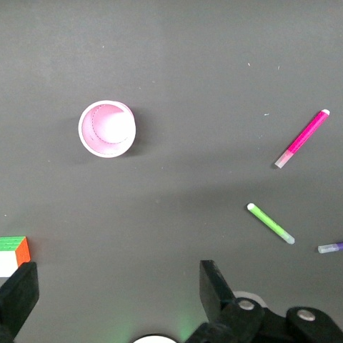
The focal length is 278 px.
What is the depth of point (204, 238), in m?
0.593
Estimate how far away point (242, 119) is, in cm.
52.3
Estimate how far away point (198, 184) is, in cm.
55.9
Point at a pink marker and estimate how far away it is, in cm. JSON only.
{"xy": [302, 138], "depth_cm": 52.5}
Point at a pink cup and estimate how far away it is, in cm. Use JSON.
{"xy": [107, 129], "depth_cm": 52.5}
